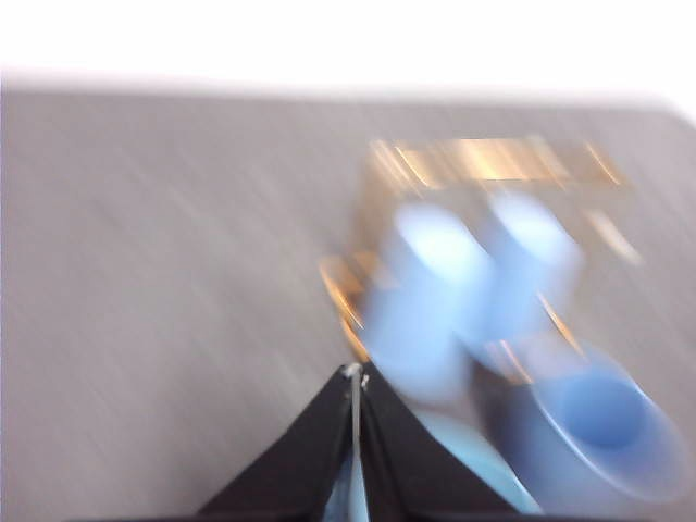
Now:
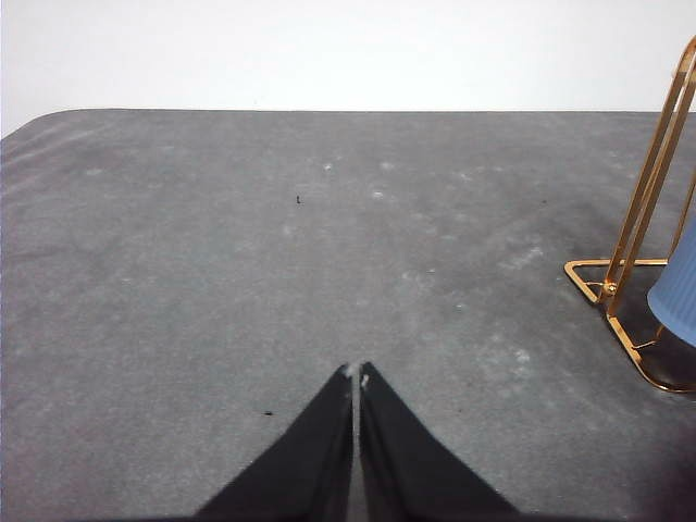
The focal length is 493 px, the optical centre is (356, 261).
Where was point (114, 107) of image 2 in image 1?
out of view
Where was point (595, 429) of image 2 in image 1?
hidden
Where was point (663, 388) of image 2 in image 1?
hidden
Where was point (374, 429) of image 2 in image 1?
on the gripper
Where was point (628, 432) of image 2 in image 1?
hidden
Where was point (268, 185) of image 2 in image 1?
[74, 198]
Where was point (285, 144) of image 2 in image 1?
[90, 137]
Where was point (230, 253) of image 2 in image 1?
[41, 289]
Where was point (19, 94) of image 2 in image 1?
out of view
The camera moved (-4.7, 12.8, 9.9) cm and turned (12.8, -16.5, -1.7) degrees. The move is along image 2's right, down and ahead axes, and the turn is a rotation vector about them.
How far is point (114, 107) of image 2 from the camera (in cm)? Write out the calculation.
Match in image 1: out of view, so can't triangulate
Depth by eye ≈ 68.3 cm
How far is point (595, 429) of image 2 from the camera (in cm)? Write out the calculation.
Match in image 1: hidden, so can't triangulate
Depth by eye ≈ 25.4 cm
